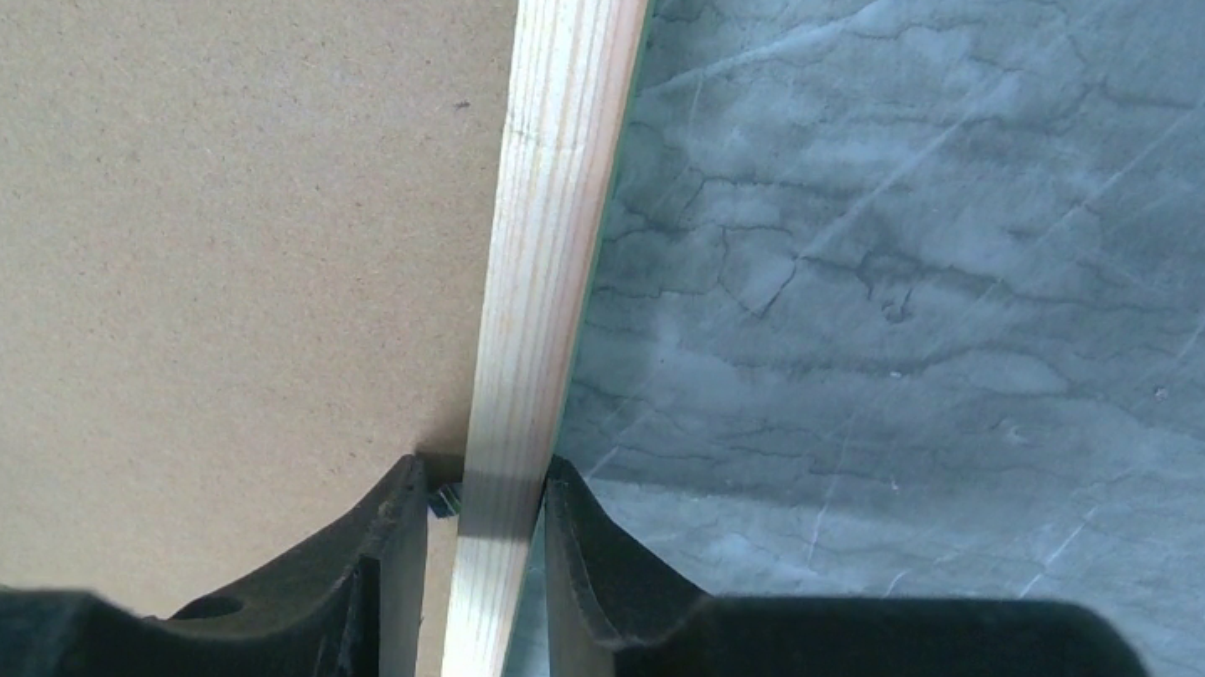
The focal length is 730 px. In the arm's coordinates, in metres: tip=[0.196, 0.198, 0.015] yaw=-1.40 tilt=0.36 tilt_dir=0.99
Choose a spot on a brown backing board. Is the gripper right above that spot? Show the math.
Brown backing board: at (144, 183)
Going straight down, the gripper lands at: (487, 471)
Error right in the image ≈ -0.061 m
Error up in the image ≈ 0.056 m
Image right, in the arm's axes = (cos(yaw), sin(yaw)) = (cos(-1.40), sin(-1.40)) = (0.170, -0.985)
Image up, in the arm's axes = (-sin(yaw), cos(yaw)) = (0.985, 0.170)
Move = error right × image right + error up × image up = -0.061 × (0.170, -0.985) + 0.056 × (0.985, 0.170) = (0.045, 0.070) m
New position = tip + move = (0.196, 0.198) + (0.045, 0.070) = (0.241, 0.268) m
Length of the move = √(0.045² + 0.070²) = 0.083 m
Lined up (within 0.02 m)? 0.083 ≥ 0.02, so no
